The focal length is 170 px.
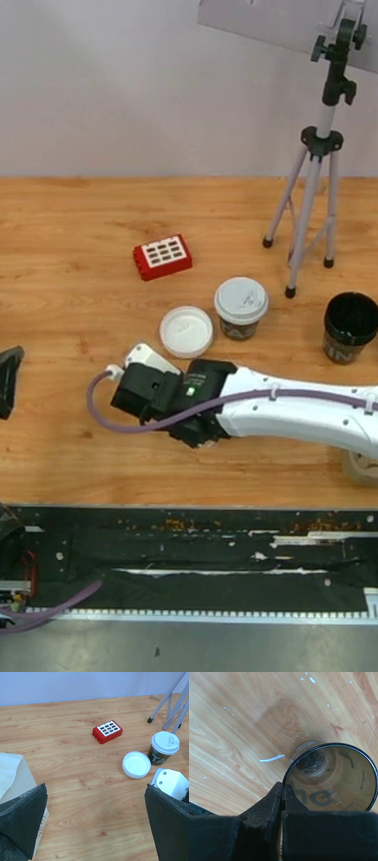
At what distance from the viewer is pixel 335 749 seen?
0.609ft

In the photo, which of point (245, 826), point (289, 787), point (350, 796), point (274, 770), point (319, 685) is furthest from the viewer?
point (274, 770)

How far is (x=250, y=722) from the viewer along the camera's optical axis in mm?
195

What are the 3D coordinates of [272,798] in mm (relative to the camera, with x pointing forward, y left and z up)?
(104, 7, -20)

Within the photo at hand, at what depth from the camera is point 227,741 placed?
197 mm

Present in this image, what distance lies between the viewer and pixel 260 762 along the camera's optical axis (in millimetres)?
222

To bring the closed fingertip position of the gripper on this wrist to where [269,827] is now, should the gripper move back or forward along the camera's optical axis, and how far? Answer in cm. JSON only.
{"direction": "back", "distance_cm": 8.1}

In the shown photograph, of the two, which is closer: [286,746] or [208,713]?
[208,713]

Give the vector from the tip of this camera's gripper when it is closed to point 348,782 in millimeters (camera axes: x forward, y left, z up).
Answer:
(35, -72, 0)

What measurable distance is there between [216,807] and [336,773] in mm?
164

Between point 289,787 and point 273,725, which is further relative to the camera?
point 273,725

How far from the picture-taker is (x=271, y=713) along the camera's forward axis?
198 millimetres

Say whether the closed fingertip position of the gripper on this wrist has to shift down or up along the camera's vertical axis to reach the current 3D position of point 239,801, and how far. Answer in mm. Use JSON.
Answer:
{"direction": "down", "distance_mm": 32}

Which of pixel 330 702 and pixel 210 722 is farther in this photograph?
pixel 330 702

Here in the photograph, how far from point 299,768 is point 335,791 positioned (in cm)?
5.3

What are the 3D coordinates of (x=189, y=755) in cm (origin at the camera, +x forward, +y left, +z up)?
(19.1, 10.5, 1.2)

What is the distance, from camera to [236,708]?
18.4 cm

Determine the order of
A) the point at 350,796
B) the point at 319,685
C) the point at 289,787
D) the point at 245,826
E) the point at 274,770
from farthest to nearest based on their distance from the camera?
the point at 274,770, the point at 319,685, the point at 350,796, the point at 289,787, the point at 245,826

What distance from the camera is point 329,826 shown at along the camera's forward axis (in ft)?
0.106

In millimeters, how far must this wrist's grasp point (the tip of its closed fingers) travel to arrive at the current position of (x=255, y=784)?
93

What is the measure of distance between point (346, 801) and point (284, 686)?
0.143 m

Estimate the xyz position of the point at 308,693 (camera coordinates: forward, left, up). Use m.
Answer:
(0.201, -0.030, 0.088)

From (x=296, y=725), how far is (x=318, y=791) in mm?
87

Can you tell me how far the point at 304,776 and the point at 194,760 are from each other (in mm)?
129

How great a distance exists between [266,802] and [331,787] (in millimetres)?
117

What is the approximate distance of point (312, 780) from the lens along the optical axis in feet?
0.677

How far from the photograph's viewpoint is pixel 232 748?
202mm
